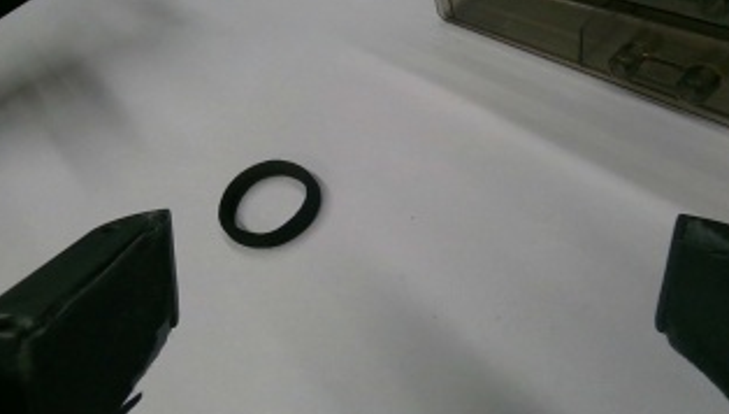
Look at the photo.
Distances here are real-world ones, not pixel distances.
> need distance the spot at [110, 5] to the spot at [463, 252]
385 mm
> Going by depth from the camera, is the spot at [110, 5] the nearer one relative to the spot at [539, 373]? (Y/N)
N
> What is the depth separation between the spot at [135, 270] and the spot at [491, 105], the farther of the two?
149 mm
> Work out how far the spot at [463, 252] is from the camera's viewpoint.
182 mm
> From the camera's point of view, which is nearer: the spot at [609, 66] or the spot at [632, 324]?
The spot at [632, 324]
